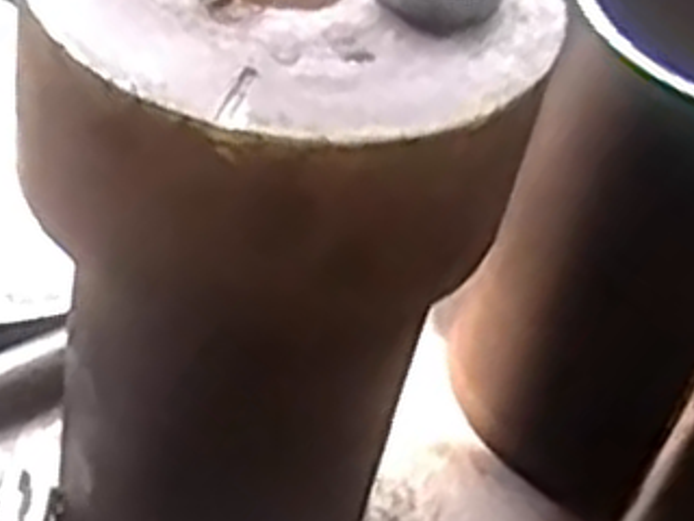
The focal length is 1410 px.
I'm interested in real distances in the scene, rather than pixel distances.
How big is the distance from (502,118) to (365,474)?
0.562ft

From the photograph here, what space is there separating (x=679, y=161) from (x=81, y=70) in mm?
235

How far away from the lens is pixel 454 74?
1.191ft

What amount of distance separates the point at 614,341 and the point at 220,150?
23.8 centimetres

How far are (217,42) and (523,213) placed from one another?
0.190m

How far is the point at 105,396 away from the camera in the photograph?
0.438 meters

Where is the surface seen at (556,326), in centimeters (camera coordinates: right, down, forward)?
(7.6, 2.4, 53.5)

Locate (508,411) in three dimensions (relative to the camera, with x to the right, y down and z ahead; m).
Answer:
(0.060, 0.058, 0.552)

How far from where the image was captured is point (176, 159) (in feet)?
1.121

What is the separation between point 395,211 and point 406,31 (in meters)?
0.050

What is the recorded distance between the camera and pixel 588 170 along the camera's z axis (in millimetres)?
506

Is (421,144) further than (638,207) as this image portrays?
No

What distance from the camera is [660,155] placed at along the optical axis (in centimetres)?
49.9

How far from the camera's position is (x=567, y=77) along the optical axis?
48.5cm

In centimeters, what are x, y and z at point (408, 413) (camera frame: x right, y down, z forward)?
(2.4, 6.1, 57.1)

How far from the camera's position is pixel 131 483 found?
460 millimetres

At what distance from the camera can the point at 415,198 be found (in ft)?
1.185

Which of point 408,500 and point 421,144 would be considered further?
point 408,500

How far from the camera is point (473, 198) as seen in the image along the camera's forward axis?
0.381 metres

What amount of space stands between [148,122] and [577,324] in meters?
0.242
